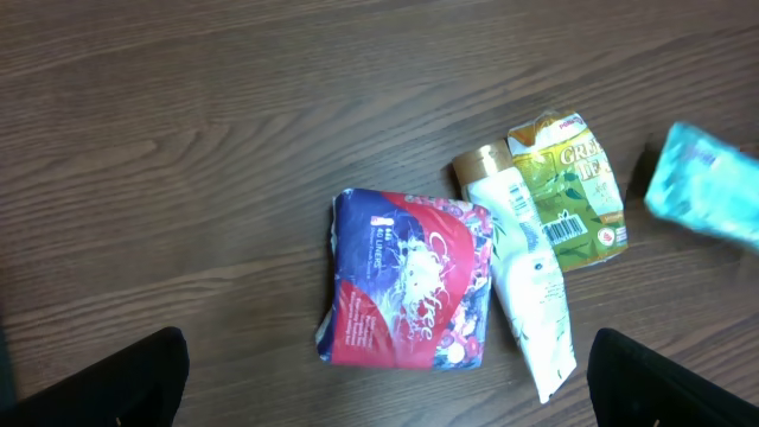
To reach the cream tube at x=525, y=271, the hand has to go right.
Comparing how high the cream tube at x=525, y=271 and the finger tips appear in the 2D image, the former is higher.
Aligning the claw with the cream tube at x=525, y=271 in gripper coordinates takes 118 mm right and 107 mm down.
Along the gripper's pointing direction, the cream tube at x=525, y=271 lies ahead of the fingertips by 191 mm.
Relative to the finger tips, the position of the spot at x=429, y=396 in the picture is lower.
